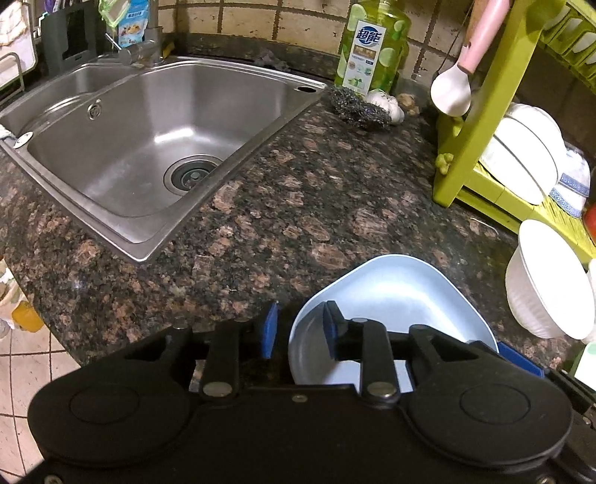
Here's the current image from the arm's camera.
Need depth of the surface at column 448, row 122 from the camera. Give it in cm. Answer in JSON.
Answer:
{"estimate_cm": 33.0}
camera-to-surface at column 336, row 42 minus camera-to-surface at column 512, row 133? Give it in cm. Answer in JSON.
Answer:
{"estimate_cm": 22.0}
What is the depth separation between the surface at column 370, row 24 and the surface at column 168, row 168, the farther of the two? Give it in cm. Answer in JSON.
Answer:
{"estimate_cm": 22.9}
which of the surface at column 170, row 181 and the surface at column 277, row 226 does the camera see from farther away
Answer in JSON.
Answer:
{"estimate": "surface at column 170, row 181"}
